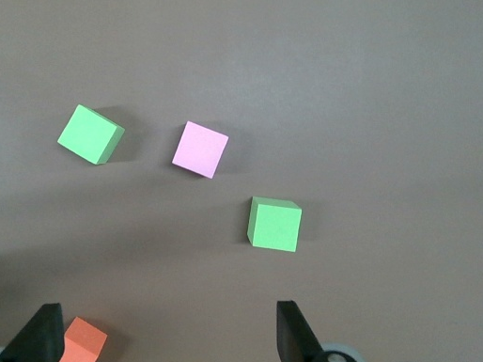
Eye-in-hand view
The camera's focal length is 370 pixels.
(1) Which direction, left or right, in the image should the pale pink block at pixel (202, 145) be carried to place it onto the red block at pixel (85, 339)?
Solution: Left.
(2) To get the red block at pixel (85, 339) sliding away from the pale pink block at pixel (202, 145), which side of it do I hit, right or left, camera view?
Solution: Right.
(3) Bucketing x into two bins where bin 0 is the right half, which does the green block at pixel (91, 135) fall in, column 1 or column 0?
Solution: Column 1.
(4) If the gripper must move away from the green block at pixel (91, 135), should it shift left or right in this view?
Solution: Right.
